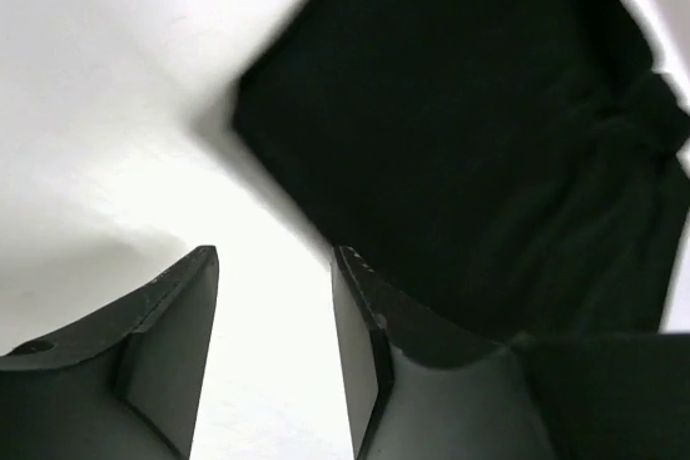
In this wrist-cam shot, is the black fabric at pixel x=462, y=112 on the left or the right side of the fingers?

Confirmed: right.

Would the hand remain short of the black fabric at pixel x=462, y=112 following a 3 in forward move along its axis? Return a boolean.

True

